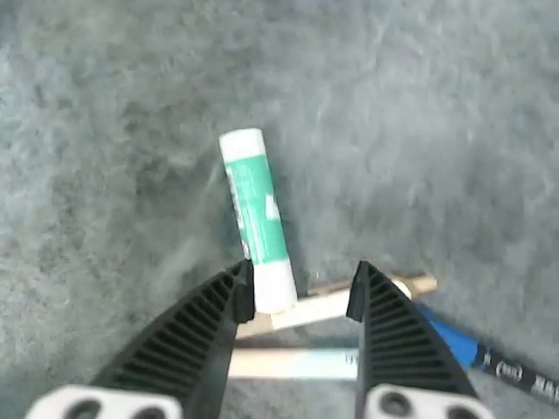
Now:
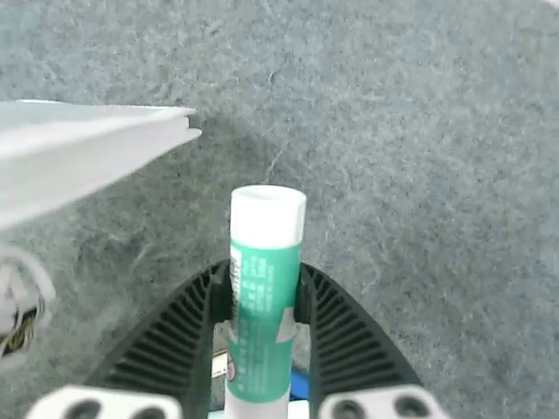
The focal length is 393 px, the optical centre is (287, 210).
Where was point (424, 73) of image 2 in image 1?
out of view
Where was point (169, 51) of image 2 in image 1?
out of view
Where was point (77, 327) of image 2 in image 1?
[137, 273]
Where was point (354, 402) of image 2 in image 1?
on the gripper
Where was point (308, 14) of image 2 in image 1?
out of view
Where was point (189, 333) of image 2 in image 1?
on the gripper
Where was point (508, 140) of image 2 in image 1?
out of view
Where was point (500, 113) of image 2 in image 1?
out of view
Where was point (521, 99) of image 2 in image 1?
out of view
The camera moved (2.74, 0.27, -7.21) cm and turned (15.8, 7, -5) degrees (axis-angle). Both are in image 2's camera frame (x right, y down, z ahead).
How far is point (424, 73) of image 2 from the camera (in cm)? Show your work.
In image 1: out of view, so can't triangulate
Estimated depth ~ 29.8 cm
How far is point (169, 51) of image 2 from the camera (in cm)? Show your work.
In image 1: out of view, so can't triangulate
Estimated depth ~ 29.4 cm
